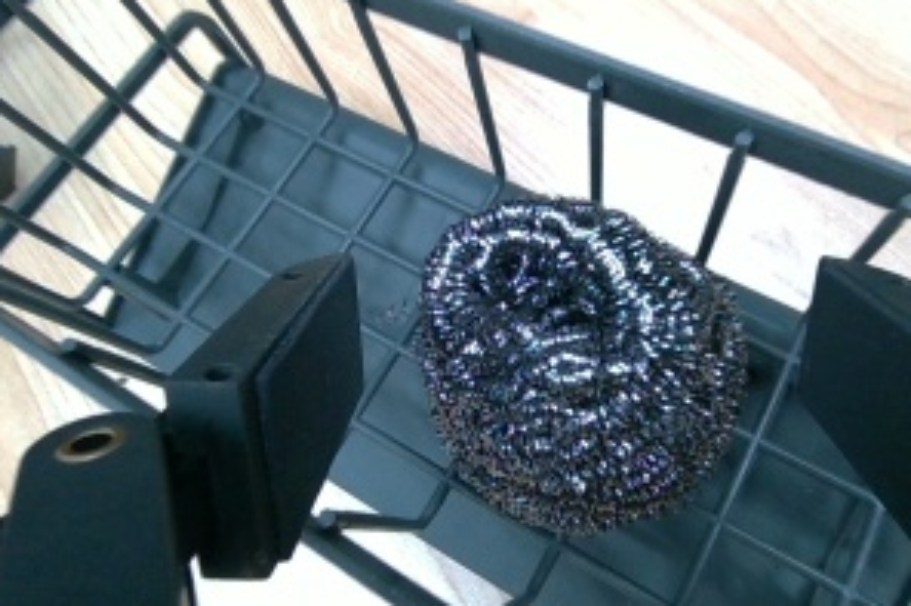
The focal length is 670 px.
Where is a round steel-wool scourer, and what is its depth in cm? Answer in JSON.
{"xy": [586, 339], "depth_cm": 10.0}
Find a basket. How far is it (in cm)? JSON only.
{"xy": [213, 146], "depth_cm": 20.0}
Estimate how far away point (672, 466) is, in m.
0.11
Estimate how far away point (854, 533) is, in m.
0.15
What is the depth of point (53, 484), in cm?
5.8
